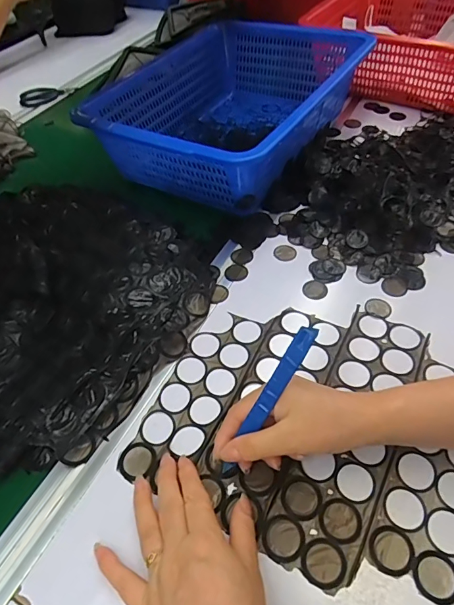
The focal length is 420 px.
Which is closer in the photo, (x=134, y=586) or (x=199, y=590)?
(x=199, y=590)

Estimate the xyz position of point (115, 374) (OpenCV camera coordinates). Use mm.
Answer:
(-105, 68, 400)

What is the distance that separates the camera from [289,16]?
0.902 metres

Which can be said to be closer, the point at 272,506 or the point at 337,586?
the point at 337,586

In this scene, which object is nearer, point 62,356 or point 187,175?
point 62,356

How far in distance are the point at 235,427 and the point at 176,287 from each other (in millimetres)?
181

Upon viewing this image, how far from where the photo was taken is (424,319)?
2.020 feet

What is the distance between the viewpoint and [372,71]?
71.0cm

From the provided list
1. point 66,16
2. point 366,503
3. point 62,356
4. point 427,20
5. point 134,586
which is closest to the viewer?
point 134,586

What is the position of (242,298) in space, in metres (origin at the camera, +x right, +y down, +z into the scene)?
(0.018, -0.004, 0.482)

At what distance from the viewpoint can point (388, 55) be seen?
2.208ft

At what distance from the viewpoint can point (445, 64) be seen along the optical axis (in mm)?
641

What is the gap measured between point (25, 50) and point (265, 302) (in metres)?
0.926

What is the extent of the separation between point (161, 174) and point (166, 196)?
42mm

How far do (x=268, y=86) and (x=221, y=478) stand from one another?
0.674 meters

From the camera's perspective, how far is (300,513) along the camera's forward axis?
0.340 meters

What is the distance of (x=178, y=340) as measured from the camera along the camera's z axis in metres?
0.447

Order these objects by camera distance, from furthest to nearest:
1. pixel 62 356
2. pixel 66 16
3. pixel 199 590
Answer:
pixel 66 16
pixel 62 356
pixel 199 590

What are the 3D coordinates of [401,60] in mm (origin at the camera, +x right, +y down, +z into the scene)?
(275, -384, 670)

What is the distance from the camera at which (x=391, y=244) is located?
523 millimetres

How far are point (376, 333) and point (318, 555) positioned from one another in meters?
0.221

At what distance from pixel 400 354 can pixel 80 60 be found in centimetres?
96.9

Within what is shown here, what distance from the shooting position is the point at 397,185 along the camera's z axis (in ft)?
1.745
